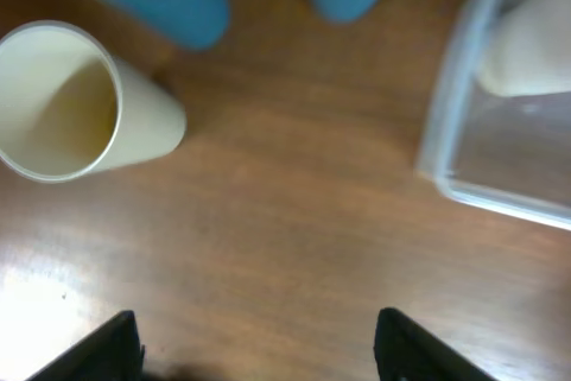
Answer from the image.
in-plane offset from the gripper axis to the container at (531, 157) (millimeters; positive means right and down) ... (245, 52)
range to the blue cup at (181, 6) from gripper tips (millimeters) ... 237
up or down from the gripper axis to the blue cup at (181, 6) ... up
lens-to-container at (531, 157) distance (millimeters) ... 348
